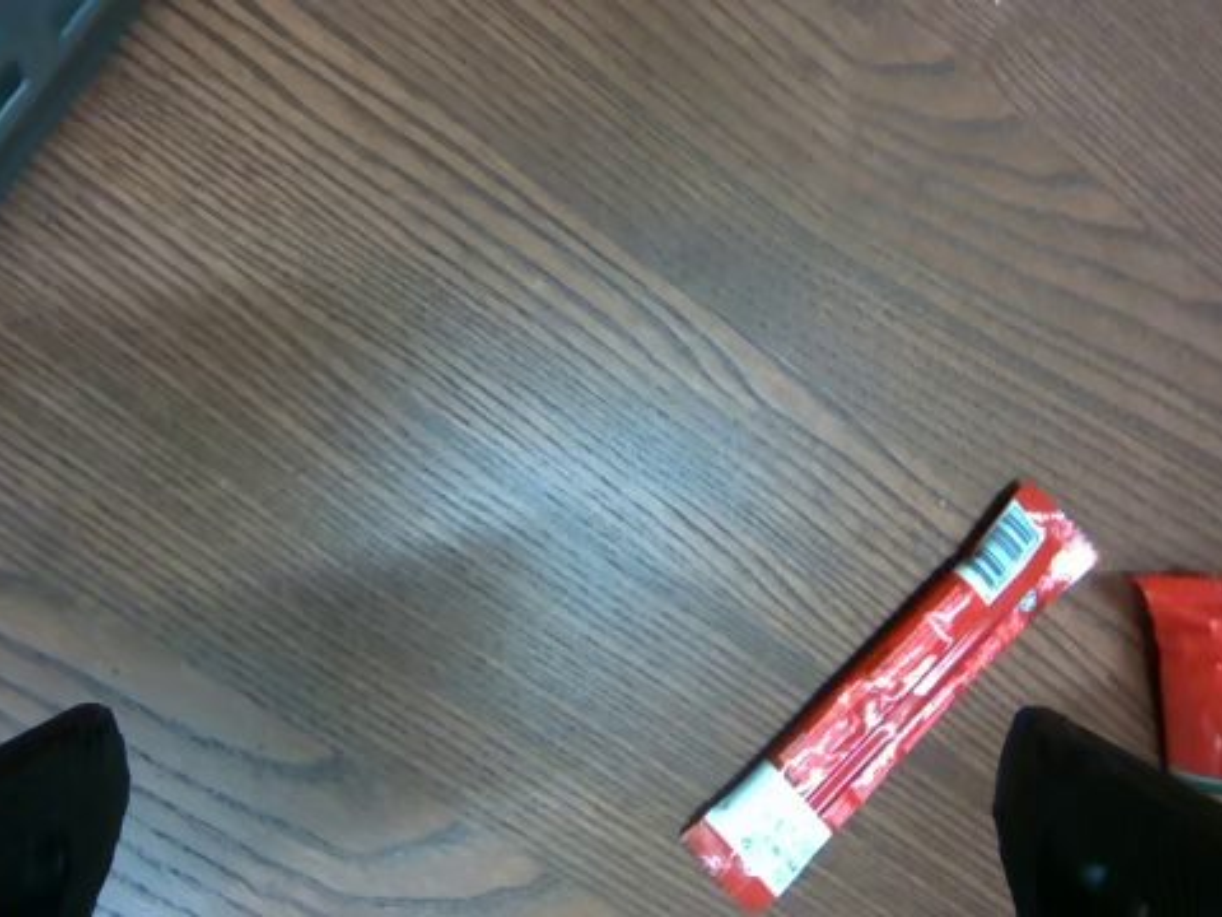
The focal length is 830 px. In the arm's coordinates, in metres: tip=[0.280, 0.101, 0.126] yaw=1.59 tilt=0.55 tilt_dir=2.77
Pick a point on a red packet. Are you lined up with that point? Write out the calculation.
Red packet: pixel (765, 829)
Going straight down, the gripper lands at: (432, 606)
Offset right in the picture ≈ 0.095 m
Offset up in the picture ≈ -0.065 m
Picture right, in the arm's axes = (cos(yaw), sin(yaw)) = (cos(1.59), sin(1.59)) = (-0.019, 1.000)
Picture up, in the arm's axes = (-sin(yaw), cos(yaw)) = (-1.000, -0.019)
Move = offset right × picture right + offset up × picture up = 0.095 × (-0.019, 1.000) + (-0.065) × (-1.000, -0.019) = (0.063, 0.096) m
Target = tip + move = (0.280, 0.101) + (0.063, 0.096) = (0.343, 0.197) m
Length of the move = √(0.063² + 0.096²) = 0.115 m
Lined up (within 0.02 m)? 0.115 ≥ 0.02, so no
